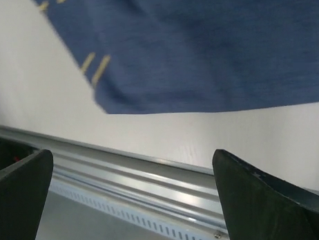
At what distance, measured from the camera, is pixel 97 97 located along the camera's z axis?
0.337 m

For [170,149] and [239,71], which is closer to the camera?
[239,71]

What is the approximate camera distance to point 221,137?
27.9 cm

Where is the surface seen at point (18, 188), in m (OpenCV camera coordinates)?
(-0.056, 0.027, 0.103)

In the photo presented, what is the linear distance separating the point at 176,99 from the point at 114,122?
10.6cm

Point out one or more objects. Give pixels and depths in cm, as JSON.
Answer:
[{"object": "metal rail", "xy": [146, 184], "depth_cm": 38.8}]

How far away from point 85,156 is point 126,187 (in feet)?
0.275

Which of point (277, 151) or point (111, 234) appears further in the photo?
point (111, 234)

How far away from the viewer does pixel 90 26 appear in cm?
28.5

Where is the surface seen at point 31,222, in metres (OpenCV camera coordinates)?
(-0.057, 0.046, 0.117)

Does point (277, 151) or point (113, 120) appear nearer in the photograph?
point (277, 151)

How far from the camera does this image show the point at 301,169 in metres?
0.254

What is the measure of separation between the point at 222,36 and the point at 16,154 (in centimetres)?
51.0

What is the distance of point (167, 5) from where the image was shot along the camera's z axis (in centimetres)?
23.2

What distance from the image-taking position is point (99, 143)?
0.396 m

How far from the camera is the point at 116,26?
26.8 cm

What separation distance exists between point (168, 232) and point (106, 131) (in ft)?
0.615

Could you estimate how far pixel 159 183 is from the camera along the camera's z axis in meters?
0.375
